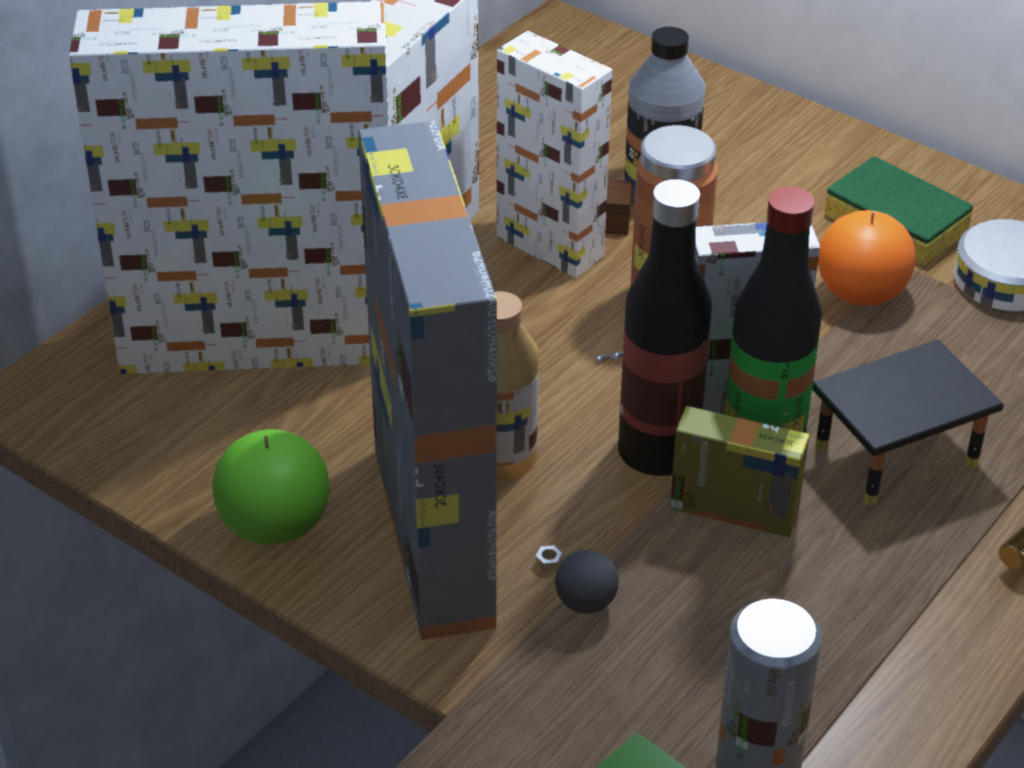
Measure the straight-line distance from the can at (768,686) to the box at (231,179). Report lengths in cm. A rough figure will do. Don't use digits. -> fifty-four centimetres
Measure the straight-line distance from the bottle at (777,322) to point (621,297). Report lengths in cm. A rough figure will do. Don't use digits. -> twenty-eight centimetres
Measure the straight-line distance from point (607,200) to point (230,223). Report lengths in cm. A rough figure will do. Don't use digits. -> thirty-five centimetres
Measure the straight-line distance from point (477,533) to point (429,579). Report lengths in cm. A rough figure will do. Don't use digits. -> five centimetres
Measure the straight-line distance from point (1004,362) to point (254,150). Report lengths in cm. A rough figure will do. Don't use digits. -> sixty centimetres
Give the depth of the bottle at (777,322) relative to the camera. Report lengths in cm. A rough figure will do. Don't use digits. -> one hundred thirty-eight centimetres
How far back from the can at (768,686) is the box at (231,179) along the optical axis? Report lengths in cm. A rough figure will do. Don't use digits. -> twenty-seven centimetres
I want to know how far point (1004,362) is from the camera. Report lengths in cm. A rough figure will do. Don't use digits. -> one hundred fifty-eight centimetres
